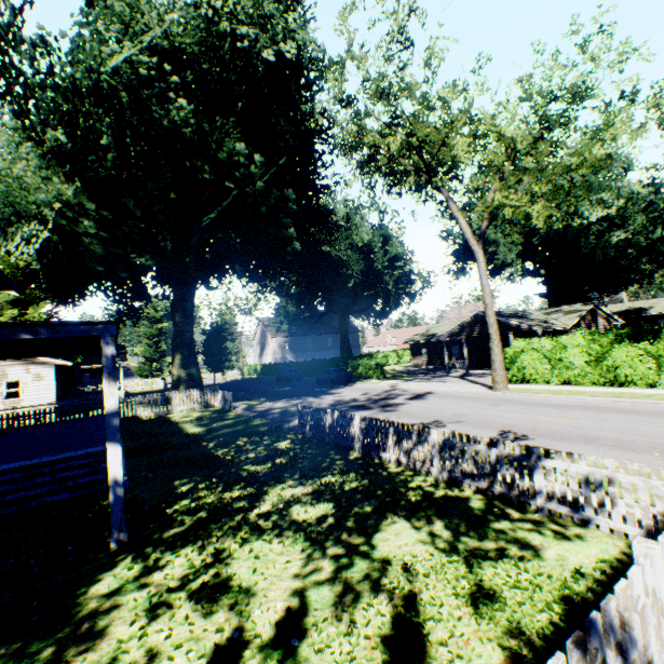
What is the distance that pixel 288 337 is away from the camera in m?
66.7

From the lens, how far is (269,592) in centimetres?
519

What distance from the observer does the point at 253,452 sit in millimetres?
12832

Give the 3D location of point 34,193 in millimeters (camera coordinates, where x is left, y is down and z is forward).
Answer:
(17172, -7972, 19919)

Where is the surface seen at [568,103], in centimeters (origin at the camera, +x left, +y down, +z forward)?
(-1470, -1424, 2130)

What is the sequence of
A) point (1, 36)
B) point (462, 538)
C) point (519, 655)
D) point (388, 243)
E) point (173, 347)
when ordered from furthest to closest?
point (388, 243) > point (173, 347) > point (1, 36) > point (462, 538) > point (519, 655)

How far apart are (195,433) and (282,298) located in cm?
4215

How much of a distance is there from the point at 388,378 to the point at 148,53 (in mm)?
30708

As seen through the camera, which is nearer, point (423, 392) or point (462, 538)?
point (462, 538)

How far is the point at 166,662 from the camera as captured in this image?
4143 mm

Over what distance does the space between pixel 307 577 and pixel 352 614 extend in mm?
1099

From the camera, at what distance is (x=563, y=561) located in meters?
5.22

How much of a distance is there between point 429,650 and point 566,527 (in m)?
3.80

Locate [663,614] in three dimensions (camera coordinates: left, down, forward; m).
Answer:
(-2.69, 2.30, 2.81)

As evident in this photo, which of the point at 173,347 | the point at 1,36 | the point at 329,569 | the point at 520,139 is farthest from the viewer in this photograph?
the point at 173,347

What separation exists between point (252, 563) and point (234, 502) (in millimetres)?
2655

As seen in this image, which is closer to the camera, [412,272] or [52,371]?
[52,371]

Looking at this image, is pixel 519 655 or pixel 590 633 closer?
pixel 590 633

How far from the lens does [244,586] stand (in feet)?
17.6

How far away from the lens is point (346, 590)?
16.7 feet

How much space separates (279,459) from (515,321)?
2639 cm

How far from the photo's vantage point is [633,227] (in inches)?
1288

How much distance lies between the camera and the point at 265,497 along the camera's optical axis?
857cm
